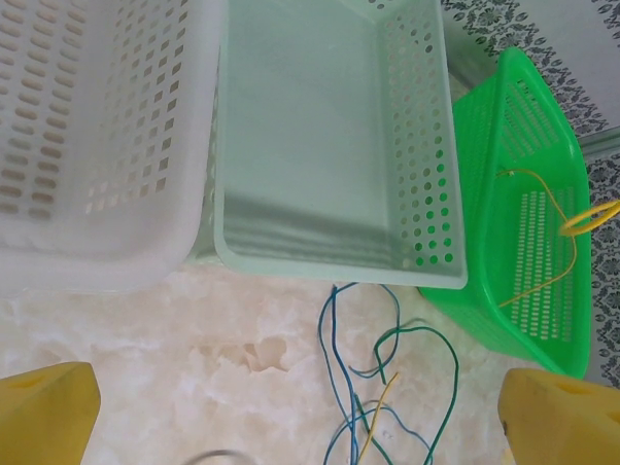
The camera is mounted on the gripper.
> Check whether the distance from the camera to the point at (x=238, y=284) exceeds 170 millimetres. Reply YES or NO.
YES
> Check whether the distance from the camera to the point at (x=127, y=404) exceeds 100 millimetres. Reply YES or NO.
YES
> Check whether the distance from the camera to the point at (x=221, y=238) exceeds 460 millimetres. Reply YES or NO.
NO
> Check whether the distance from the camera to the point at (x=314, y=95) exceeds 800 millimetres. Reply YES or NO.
NO
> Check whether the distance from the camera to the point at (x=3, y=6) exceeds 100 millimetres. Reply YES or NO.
YES
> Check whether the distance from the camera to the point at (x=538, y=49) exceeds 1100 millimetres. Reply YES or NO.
NO
